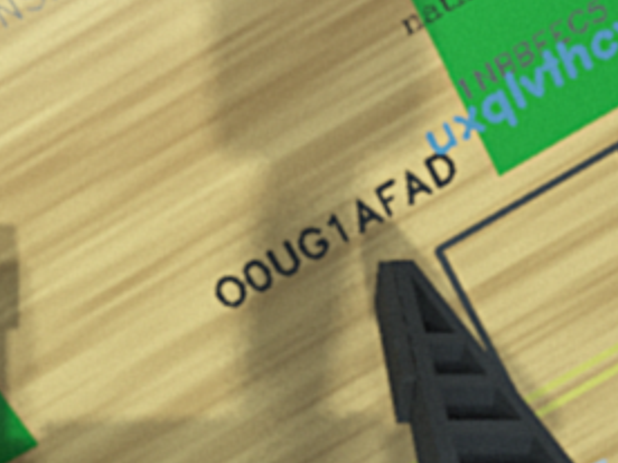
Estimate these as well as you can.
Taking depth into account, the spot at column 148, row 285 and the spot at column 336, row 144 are 0.053m apart.
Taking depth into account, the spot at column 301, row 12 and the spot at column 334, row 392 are 0.092m apart.
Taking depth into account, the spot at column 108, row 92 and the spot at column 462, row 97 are 0.079m apart.
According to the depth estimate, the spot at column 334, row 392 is 0.239m from the camera.
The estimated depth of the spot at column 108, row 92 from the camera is 0.202m.
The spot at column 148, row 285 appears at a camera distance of 0.219m.
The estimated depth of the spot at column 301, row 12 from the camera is 0.205m.
